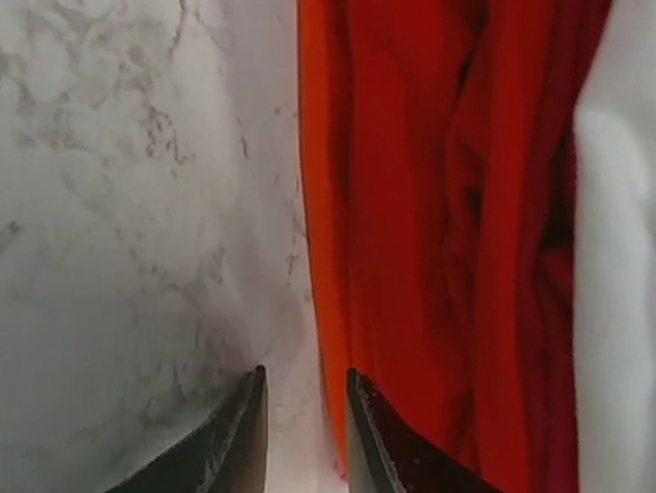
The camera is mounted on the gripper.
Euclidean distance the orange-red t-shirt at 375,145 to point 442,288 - 0.03 meters
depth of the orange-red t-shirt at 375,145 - 0.14 meters
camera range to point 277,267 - 0.15 meters
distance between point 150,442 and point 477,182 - 0.08 meters
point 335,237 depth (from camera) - 0.16 meters
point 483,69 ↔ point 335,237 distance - 0.05 meters
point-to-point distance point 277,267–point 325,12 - 0.06 meters
